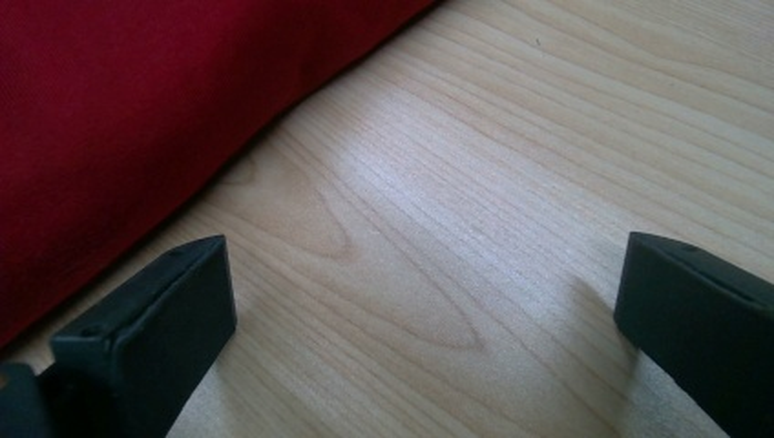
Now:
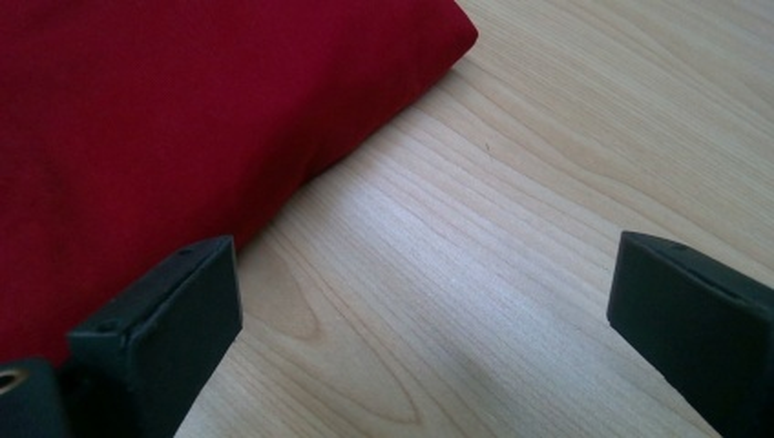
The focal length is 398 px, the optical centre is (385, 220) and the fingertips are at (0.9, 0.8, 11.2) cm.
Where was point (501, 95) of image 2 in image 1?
out of view
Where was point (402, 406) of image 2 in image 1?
[458, 328]
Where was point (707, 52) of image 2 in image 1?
out of view
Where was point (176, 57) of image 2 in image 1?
out of view
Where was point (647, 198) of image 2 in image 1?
[748, 83]
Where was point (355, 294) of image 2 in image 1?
[392, 206]
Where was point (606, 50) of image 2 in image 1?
out of view
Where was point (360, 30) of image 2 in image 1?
out of view
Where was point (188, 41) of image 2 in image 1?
out of view
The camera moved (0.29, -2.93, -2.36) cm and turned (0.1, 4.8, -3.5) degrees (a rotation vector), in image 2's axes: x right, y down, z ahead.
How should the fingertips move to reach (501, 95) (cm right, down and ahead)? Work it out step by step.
In image 1: out of view, so can't triangulate
Estimated depth ≈ 18.4 cm
Right of the camera = (x − centre x) × depth ÷ focal length = (501 − 385) × 18.4 ÷ 398 = 5.4 cm
Down from the camera = (y − centre y) × depth ÷ focal length = (95 − 220) × 18.4 ÷ 398 = -5.8 cm
From the fingertips = (right, down, depth) − fingertips = (5.4, -5.8, 18.4) − (0.9, 0.8, 11.2) = (4.5, -6.6, 7.2) cm
Between the fingers? no
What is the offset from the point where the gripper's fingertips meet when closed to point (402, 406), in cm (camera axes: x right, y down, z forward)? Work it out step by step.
In image 1: (458, 328)
Lens distortion: small
Without the rotation = (458, 328) rotated by (-0.1, -4.8, 3.5) degrees = (417, 331)
Parallax in y = 331 − 406 = -75 px
Pixels from centre = 331 − 220 = 111 px
Depth = (focal length × move down − pixels from centre × move ahead) ÷ parallax = (398 × (-2.93) − 111 × (-2.36)) ÷ (-75) = (-1166.14 − (-261.96)) ÷ (-75) = -904.18 ÷ (-75) = 12.1 cm
Right of the camera = (x − centre x) × depth ÷ focal length = (402 − 385) × 12.1 ÷ 398 = 0.5 cm
Down from the camera = (y − centre y) × depth ÷ focal length = (406 − 220) × 12.1 ÷ 398 = 5.7 cm
From the fingertips = (right, down, depth) − fingertips = (0.5, 5.7, 12.1) − (0.9, 0.8, 11.2) = (-0.4, 4.9, 0.9) cm
Between the fingers? no
